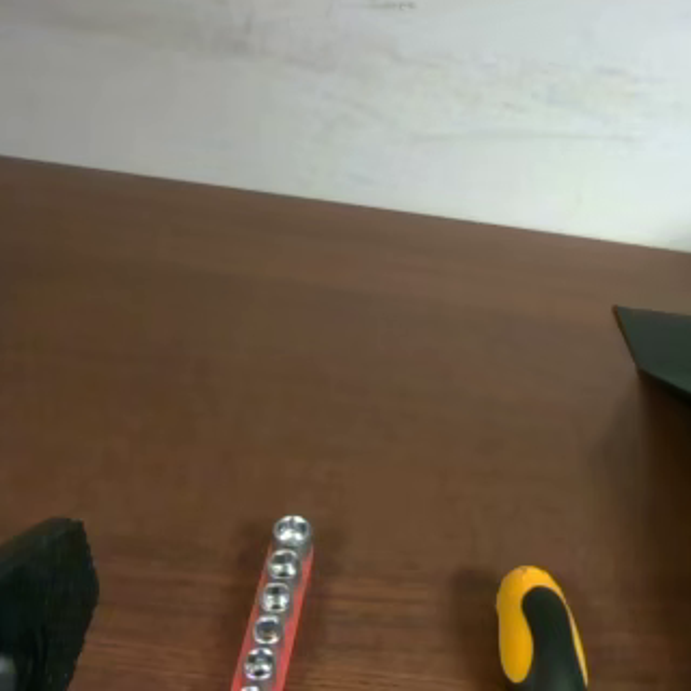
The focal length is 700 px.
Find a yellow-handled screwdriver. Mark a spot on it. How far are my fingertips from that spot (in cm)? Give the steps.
Where the fingertips would meet: at (423, 552), depth ~ 9.5 cm
Yellow-handled screwdriver: at (540, 638), depth ~ 24.3 cm
Forward = object depth - fingertip depth = 24.3 - 9.5 = 14.8 cm
Right of the fingertips ~ 3.9 cm
Down from the fingertips ~ 8.2 cm
Straight-line distance = sqrt(forward**2 + right**2 + down**2) = sqrt(14.8**2 + 3.9**2 + 8.2**2) = 17.4 cm
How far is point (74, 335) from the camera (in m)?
0.400
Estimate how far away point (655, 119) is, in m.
0.590
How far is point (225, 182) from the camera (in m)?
0.619
